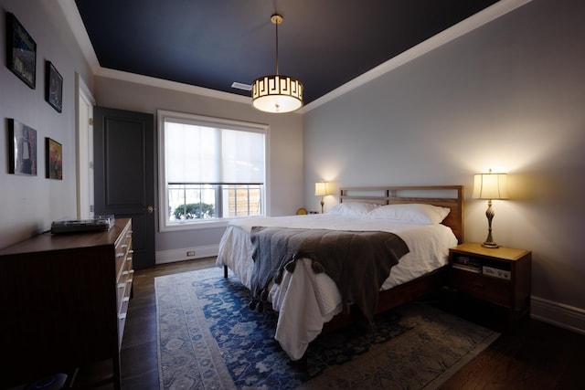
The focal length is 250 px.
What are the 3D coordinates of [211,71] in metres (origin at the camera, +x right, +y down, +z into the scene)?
(-1.15, -1.76, 3.57)

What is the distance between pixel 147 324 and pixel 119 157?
2.41m

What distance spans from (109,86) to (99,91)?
15 centimetres

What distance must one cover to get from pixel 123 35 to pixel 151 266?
3.00 meters

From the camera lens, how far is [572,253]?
203cm

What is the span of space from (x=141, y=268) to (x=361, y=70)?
14.1ft

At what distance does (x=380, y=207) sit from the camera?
316 centimetres

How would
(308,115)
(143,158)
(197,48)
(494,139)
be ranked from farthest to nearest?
(308,115)
(143,158)
(197,48)
(494,139)

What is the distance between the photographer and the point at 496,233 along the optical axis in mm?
2447

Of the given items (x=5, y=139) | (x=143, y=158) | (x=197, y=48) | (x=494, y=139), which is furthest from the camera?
(x=143, y=158)

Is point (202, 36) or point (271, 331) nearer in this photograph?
point (271, 331)

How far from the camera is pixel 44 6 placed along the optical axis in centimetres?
184

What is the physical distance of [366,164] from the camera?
385cm

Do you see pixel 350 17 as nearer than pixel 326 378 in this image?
No

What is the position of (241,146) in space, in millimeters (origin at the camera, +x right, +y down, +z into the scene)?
(-931, -889, 4598)

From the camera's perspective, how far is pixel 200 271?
3498 millimetres

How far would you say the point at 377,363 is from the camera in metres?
1.64

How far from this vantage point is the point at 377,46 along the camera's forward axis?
9.76 ft

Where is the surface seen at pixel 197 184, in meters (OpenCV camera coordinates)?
(-1.60, -0.17, 4.23)

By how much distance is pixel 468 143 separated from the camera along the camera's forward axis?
2.66 meters

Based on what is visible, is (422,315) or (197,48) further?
(197,48)

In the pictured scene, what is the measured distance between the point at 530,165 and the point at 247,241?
2667 millimetres

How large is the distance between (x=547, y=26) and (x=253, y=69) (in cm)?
307
